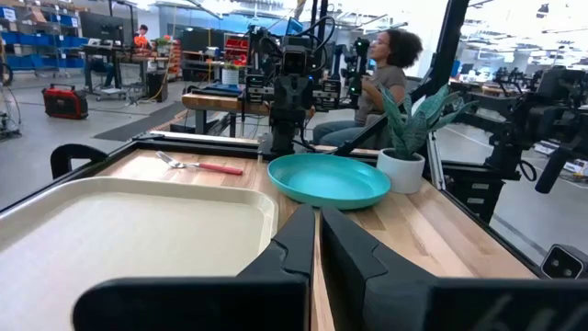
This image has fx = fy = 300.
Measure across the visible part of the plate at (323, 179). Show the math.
True size ≈ 24.2 cm
Opposite edges: (268, 174), (390, 188)
Size in the image = √((390 - 268)² + (188 - 174)²) = 123 px
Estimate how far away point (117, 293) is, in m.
0.04
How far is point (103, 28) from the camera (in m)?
4.62
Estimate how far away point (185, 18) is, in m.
4.72
